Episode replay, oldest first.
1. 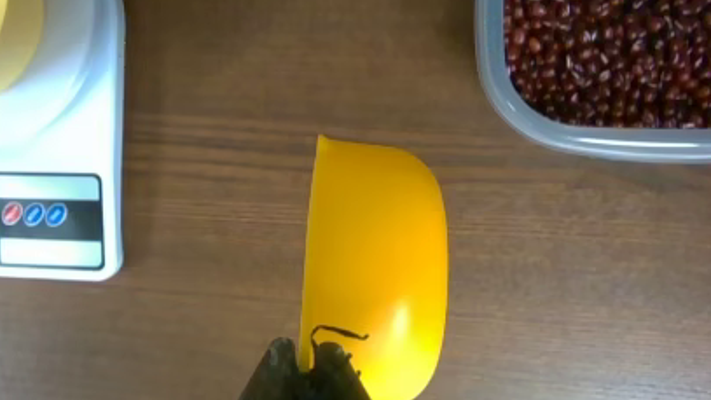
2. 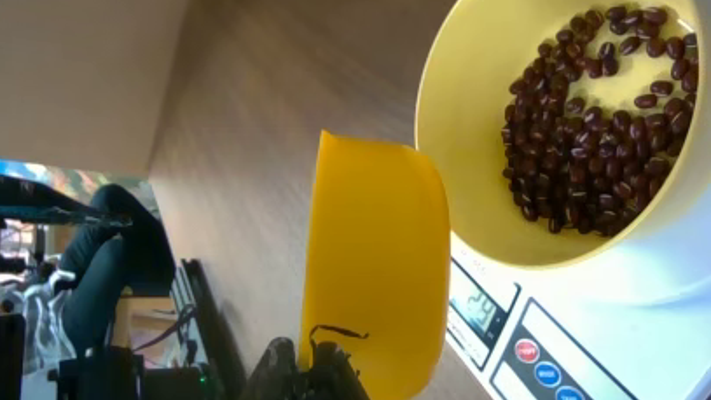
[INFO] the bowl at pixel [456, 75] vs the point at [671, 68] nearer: the point at [671, 68]
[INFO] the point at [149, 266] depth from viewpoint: 154.7 cm
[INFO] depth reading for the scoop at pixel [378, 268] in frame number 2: 11.6 cm
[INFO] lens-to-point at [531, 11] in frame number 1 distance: 26.5 cm
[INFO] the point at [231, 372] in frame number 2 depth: 60.9 cm
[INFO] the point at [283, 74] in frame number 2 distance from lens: 57.1 cm
